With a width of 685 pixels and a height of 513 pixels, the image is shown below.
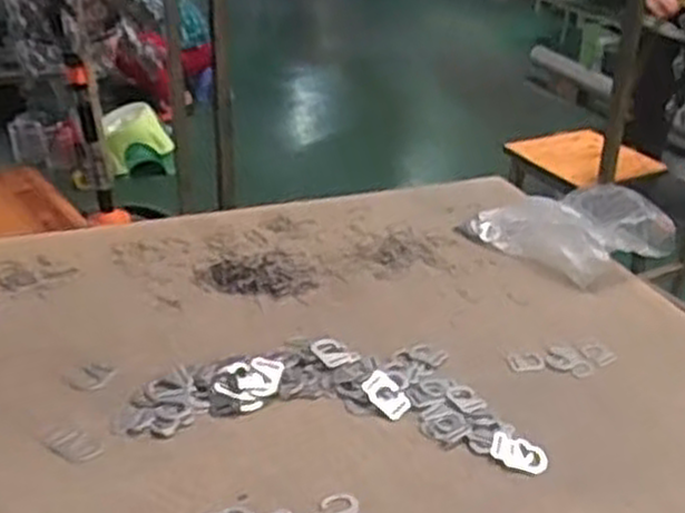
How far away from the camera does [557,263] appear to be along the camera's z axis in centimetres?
119.6

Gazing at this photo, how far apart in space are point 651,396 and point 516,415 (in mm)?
166

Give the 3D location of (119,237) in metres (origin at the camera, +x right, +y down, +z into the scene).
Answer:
(-0.293, -0.023, 1.275)

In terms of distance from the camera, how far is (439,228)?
4.366ft

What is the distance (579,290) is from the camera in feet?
3.818

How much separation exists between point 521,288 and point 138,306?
48.5 centimetres

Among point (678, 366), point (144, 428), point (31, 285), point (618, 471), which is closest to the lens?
point (618, 471)

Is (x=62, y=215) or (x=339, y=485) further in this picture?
(x=62, y=215)

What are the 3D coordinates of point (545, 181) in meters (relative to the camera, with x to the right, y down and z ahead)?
(0.499, -0.185, 2.093)

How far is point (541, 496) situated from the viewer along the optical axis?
2.646 ft

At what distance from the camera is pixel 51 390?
97.7 cm

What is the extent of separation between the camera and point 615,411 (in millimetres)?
923

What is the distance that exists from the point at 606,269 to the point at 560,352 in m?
0.230

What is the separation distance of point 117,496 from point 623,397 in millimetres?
534

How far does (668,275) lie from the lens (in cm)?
219.4

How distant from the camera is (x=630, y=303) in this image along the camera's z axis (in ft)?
3.765

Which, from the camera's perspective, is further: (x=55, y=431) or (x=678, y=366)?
(x=678, y=366)

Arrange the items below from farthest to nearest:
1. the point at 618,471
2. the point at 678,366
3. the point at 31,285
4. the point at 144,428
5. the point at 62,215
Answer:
the point at 62,215 → the point at 31,285 → the point at 678,366 → the point at 144,428 → the point at 618,471

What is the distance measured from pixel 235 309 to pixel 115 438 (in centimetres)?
26.2

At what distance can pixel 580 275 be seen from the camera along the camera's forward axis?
116.8cm

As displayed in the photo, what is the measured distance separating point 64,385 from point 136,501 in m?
0.207

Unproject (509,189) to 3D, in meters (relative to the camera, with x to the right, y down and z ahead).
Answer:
(0.278, -0.111, 1.422)

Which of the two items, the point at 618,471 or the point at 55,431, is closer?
the point at 618,471
